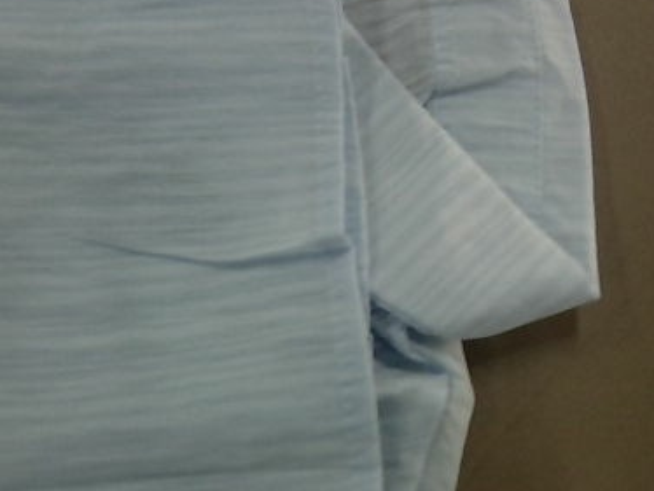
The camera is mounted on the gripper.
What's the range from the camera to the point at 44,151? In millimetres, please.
215
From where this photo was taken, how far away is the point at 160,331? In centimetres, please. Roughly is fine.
20
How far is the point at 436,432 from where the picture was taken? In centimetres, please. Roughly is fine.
20
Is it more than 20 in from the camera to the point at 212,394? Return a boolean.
false
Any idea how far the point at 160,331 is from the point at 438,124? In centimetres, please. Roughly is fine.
9
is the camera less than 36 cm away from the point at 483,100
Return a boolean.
true
